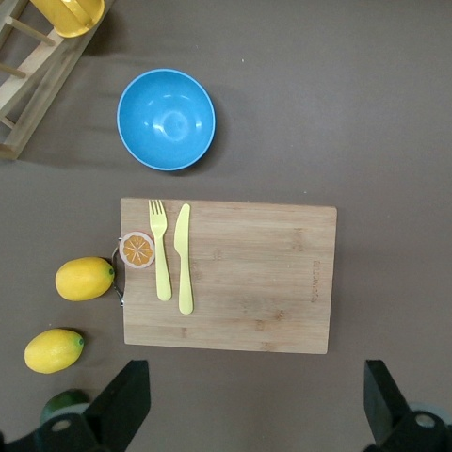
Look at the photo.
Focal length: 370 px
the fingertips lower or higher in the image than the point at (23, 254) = lower
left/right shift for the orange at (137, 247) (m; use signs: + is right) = -0.211
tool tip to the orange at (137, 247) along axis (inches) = 15.6
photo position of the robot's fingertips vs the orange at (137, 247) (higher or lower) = lower
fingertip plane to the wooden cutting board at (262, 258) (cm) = 39.9
